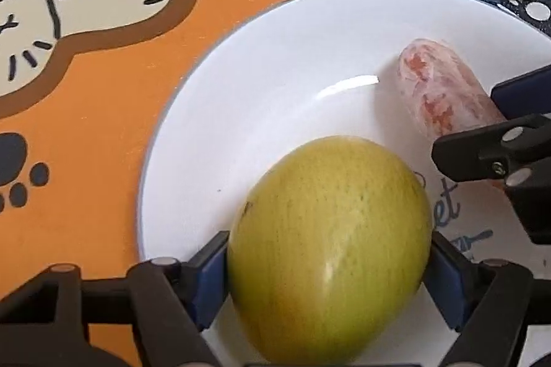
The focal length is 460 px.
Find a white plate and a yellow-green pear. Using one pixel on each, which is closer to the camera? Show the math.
White plate: pixel (273, 65), depth ≈ 19.1 cm
Yellow-green pear: pixel (329, 244), depth ≈ 10.9 cm
Depths: 10.9 < 19.1
Answer: yellow-green pear
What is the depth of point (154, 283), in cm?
8.9
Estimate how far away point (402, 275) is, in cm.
11.4
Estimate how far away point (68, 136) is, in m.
0.200
